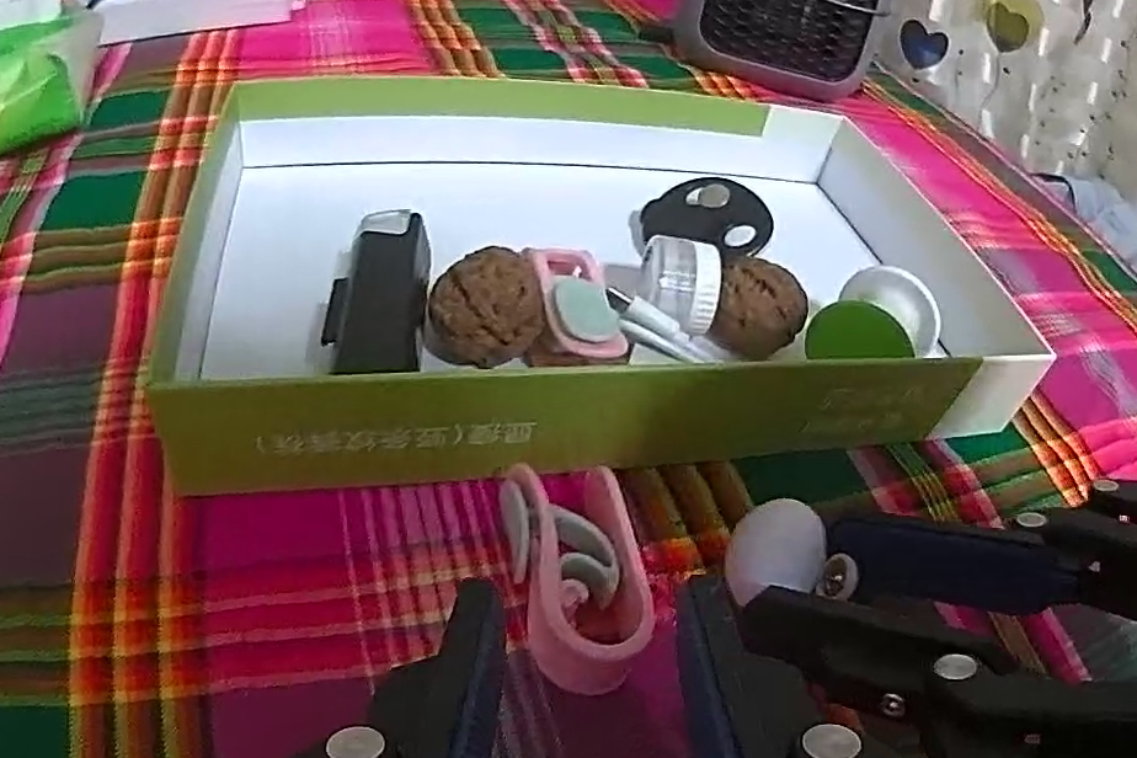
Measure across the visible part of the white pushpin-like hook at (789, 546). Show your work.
Actual size ≈ 2.2 cm
Endpoints: (725, 560), (826, 539)
Size in the image = √((826 - 725)² + (560 - 539)²) = 103 px
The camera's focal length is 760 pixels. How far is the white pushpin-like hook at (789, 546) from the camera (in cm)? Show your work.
Depth = focal length · actual size / size in the image = 760 · 2.2 / 103 = 16.2 cm
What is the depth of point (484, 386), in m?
0.15
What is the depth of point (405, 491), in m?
0.17
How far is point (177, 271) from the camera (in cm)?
15.7
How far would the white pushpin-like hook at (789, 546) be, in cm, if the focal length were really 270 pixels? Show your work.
Depth = focal length · actual size / size in the image = 270 · 2.2 / 103 = 5.8 cm
